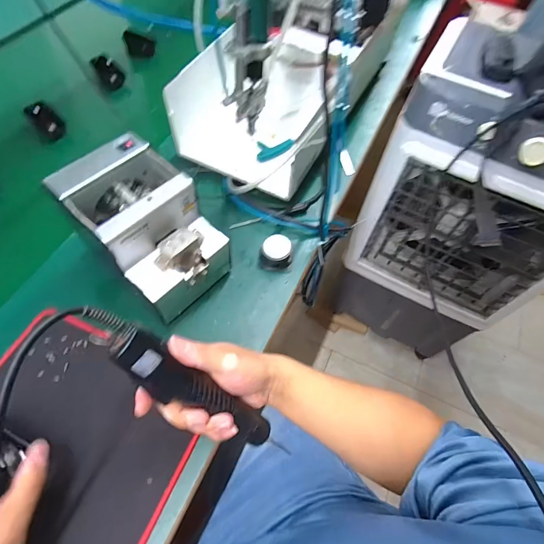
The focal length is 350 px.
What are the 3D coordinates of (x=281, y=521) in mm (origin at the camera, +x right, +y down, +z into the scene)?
(13, 339, 481)

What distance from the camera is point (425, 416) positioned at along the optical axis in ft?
1.274

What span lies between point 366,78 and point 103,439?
84.4cm

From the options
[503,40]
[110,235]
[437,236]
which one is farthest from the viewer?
[437,236]

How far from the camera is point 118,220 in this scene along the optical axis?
1.288 ft

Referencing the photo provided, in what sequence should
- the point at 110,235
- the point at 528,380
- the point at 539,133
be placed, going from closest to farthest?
the point at 110,235 < the point at 539,133 < the point at 528,380

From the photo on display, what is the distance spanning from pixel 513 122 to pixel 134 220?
55.5 centimetres

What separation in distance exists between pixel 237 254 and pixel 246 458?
1.041 ft

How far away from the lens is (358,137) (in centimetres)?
75.7

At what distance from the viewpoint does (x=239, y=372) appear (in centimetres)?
34.9

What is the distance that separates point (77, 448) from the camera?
406mm

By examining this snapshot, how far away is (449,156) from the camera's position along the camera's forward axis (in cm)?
57.4

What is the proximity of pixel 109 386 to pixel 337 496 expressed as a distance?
342 mm

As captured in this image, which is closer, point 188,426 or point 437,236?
point 188,426

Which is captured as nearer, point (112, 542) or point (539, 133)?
point (112, 542)

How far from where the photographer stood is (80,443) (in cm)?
40.9

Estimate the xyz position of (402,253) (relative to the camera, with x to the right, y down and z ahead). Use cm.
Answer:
(32.8, -4.5, 88.5)

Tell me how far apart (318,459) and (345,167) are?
1.596 ft

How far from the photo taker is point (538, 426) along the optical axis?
120.5 cm

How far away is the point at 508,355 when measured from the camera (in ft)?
4.141

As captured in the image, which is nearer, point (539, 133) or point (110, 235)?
point (110, 235)

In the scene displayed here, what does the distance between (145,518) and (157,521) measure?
0.041 feet

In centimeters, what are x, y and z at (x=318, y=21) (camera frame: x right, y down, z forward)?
(7.4, -40.2, 56.6)
